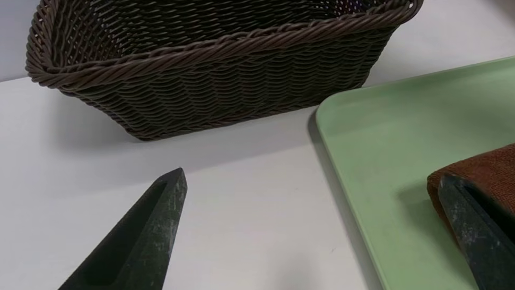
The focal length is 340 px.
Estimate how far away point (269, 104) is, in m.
0.319
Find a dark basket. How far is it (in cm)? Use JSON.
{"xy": [186, 64], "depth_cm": 23.4}
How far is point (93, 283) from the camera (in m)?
0.072
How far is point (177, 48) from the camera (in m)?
0.233
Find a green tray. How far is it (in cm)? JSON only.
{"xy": [405, 126], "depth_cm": 30.7}
